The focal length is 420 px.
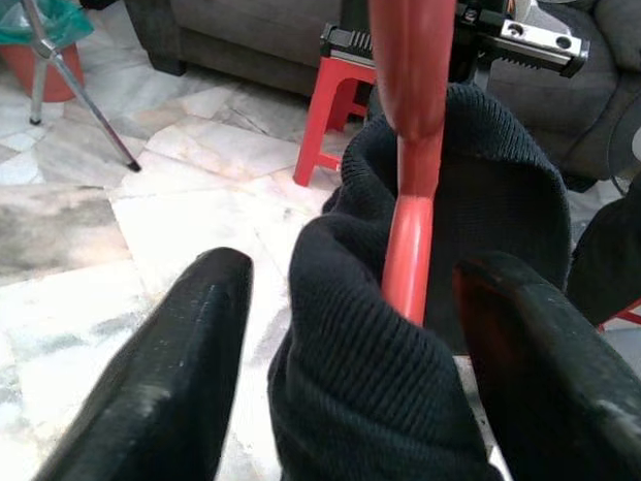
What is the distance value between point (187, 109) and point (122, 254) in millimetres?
636

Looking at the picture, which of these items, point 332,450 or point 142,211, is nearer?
point 332,450

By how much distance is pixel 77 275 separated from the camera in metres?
0.97

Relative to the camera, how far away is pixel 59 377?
0.82 metres

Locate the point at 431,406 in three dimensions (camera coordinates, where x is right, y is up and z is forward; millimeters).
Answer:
(18, -27, 67)

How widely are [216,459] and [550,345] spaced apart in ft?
0.18

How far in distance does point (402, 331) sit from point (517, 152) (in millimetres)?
66

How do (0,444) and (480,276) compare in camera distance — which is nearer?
(480,276)

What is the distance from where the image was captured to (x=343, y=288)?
0.247 feet

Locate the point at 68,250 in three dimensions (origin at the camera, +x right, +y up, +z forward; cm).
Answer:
(-61.0, -2.4, 100.7)

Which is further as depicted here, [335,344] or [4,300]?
[4,300]

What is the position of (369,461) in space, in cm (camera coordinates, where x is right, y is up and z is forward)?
(0.8, -3.6, 6.6)

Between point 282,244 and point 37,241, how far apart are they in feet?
1.96

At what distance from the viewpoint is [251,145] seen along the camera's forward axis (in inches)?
54.30

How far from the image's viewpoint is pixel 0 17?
122.7cm

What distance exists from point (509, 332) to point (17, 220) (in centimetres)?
125.5

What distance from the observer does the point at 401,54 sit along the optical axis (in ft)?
0.23

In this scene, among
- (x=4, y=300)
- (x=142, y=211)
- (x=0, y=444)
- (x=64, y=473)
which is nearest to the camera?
(x=64, y=473)

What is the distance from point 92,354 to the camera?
2.828 ft

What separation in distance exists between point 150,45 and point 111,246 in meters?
0.83

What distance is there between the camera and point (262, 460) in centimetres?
79.9

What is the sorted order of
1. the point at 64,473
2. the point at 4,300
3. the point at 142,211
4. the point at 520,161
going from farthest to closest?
the point at 142,211 → the point at 4,300 → the point at 520,161 → the point at 64,473

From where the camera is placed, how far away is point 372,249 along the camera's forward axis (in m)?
0.11
